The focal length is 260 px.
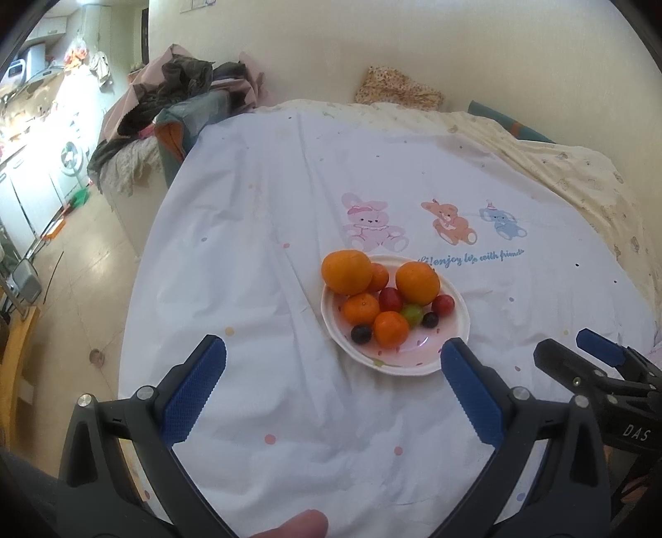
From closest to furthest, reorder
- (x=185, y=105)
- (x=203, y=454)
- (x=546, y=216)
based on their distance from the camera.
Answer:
1. (x=203, y=454)
2. (x=185, y=105)
3. (x=546, y=216)

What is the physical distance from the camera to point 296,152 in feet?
1.900

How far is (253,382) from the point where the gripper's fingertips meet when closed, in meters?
0.150

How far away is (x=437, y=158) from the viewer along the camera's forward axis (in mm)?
704

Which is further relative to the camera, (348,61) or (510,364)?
(348,61)

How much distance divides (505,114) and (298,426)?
5.567ft

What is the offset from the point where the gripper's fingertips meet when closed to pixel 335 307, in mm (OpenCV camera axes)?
(4, 17, 185)

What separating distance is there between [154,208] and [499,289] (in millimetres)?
920

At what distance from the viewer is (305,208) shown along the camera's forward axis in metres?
0.453

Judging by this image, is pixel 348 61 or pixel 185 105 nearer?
pixel 185 105

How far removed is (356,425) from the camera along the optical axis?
22.0cm

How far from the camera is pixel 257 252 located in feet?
1.167

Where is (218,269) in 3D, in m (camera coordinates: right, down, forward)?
(-0.156, 0.005, 0.325)

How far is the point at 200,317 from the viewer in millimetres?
265

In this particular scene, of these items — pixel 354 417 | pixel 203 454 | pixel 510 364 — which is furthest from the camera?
pixel 510 364

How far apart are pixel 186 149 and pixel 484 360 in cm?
60.7

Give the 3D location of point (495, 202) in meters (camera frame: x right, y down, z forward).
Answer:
(0.431, -0.168, 0.559)

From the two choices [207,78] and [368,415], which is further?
[207,78]

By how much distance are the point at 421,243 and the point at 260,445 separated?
15.22 inches

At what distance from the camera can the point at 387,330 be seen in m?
0.277

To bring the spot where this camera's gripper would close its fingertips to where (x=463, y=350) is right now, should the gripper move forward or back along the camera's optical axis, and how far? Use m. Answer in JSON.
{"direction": "back", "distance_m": 0.039}

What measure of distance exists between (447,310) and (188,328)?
1.065 ft

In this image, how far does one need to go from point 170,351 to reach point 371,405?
22.7 cm

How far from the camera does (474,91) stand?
46.87 inches

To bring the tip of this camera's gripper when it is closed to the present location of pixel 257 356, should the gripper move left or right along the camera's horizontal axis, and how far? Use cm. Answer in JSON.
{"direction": "left", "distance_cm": 7.8}

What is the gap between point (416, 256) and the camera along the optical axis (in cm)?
40.5

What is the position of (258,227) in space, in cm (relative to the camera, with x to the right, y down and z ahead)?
(-11.9, -6.1, 39.8)
